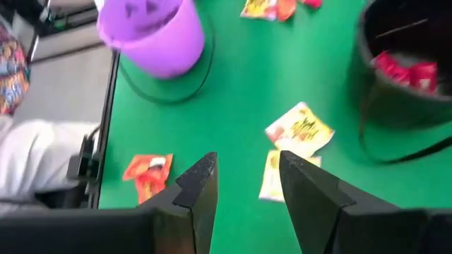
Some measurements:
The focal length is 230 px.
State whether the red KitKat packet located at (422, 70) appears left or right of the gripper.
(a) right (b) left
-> (a)
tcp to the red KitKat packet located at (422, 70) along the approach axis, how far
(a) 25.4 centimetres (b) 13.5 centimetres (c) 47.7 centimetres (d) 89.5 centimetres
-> (a)
